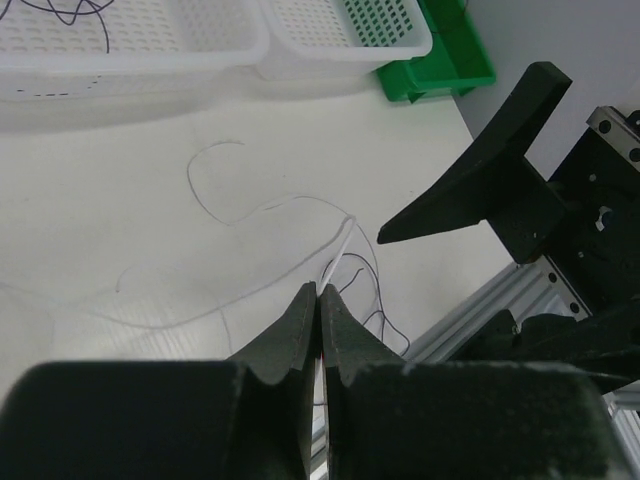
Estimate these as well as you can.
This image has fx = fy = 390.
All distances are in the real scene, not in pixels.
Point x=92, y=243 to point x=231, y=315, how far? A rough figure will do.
Around 140 mm.
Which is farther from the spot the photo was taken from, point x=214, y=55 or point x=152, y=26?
Point x=152, y=26.
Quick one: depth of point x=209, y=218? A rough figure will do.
Around 403 mm.
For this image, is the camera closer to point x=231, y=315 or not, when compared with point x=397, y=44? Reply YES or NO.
YES.
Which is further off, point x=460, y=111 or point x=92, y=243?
Point x=460, y=111.
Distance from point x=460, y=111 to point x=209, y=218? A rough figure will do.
Around 603 mm.
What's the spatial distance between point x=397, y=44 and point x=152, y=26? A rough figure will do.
Around 325 mm.
